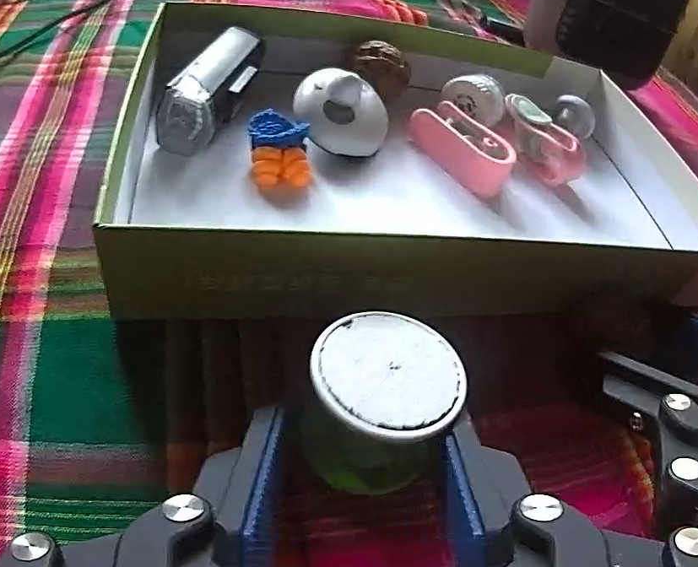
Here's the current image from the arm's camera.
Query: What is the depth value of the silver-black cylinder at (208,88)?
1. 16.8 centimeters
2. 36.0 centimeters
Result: 1
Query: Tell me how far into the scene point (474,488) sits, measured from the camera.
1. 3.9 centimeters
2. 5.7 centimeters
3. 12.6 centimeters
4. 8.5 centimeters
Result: 4
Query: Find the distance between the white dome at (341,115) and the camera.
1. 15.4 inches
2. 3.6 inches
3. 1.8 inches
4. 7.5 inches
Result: 4
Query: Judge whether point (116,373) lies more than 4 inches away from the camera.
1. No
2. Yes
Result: 2
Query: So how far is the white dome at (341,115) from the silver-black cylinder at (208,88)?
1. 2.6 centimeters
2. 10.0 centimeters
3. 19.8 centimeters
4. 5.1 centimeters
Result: 4
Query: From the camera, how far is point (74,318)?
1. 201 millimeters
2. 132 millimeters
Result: 2
